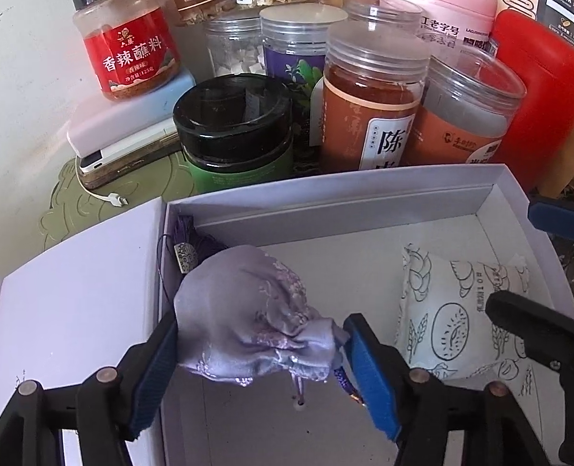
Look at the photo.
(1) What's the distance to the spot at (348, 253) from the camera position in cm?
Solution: 18.8 cm
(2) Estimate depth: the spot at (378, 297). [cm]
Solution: 17.3 cm
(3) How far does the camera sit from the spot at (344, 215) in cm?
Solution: 17.7 cm
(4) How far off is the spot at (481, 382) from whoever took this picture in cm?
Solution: 13.6 cm
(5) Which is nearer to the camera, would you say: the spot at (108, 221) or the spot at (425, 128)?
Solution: the spot at (108, 221)
